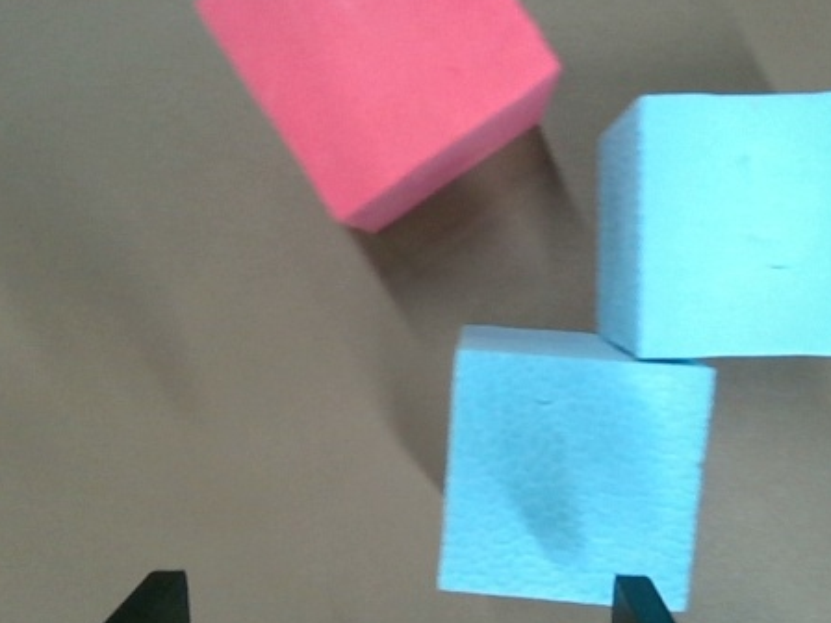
To get the light blue block at column 759, row 210 out of the picture by the longest sideways route, do I slide it right or left?
Options: left | right
left
If the light blue block at column 759, row 210 were moved to the opposite side of the gripper, would it then be to the left of the gripper from the camera's view?
Options: yes | no
yes
Reading the picture as a north-up map, is the light blue block at column 759, row 210 further north than the pink block at column 384, row 43?
Options: no | yes
no
